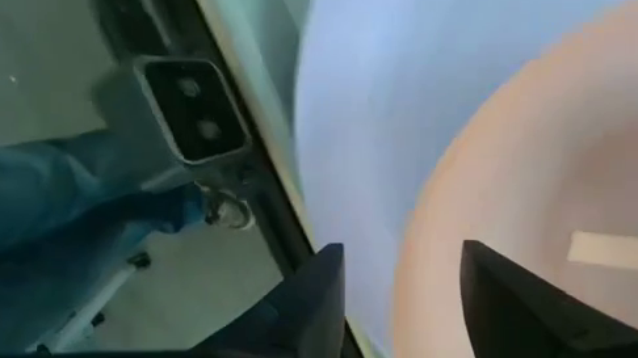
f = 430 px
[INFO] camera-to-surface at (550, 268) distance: 0.16 meters.
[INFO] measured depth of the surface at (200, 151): 0.17 meters.
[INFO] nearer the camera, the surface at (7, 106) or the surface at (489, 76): The surface at (489, 76).
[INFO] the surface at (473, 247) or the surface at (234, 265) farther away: The surface at (234, 265).
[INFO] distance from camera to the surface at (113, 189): 0.80 meters.
